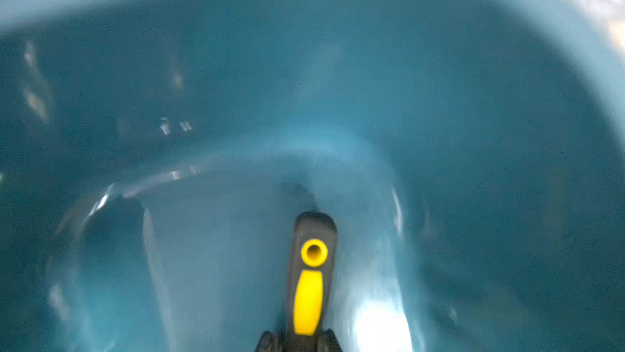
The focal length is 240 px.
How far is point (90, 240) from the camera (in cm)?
8.7
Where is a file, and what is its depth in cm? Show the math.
Position in the image: (308, 296)
Edge pixels: (286, 300), (327, 306)
Size in the image = √((327 − 286)² + (306 − 300)²) = 41 px
Actual size ≈ 1.3 cm
Depth = focal length × actual size ÷ size in the image = 240 × 1.3 ÷ 41 = 7.6 cm
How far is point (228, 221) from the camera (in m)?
0.094
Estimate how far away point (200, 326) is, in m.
0.097
